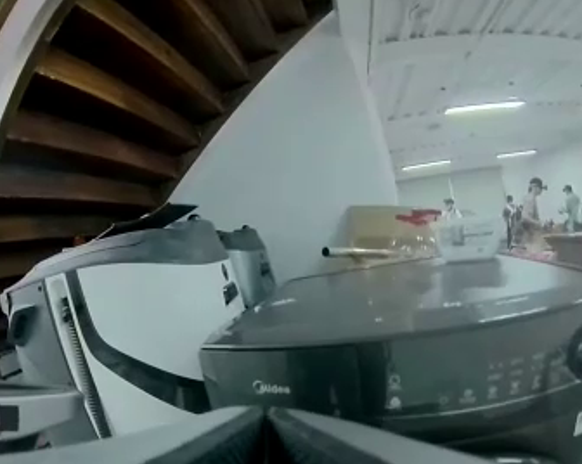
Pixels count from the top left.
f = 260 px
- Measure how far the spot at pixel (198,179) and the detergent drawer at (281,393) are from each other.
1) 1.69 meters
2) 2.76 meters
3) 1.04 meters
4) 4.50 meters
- 1
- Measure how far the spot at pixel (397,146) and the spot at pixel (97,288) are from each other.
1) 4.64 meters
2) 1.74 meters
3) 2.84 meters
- 1
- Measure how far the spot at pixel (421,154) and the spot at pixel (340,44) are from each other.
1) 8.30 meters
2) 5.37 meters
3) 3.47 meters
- 3
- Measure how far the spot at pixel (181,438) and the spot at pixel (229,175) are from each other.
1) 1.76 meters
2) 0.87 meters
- 1
